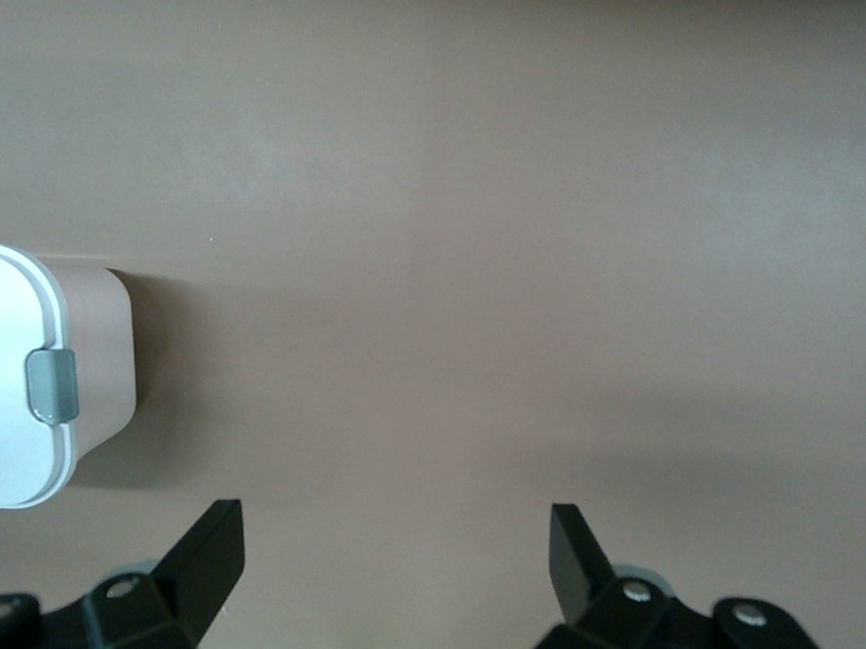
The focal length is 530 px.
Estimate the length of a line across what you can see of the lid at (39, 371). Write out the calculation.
True span ≈ 20.3 cm
Opposite edges: (39, 262), (39, 502)
Span in the image = 502 − 262 = 240 px
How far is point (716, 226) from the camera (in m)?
0.542
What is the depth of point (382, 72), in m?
0.541
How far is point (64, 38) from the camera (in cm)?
55.5
